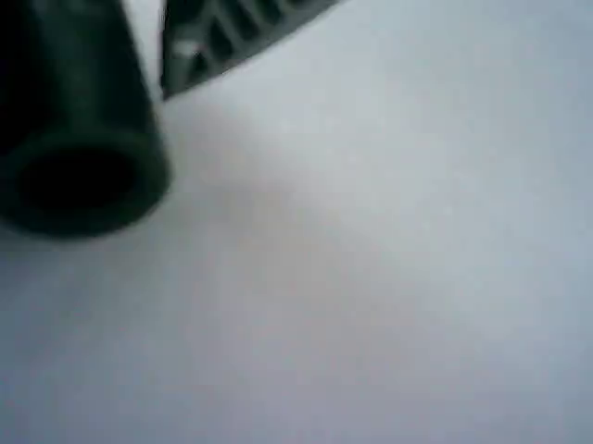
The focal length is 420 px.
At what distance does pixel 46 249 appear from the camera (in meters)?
0.162

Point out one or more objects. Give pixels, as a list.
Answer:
- dark sleeve [79, 129]
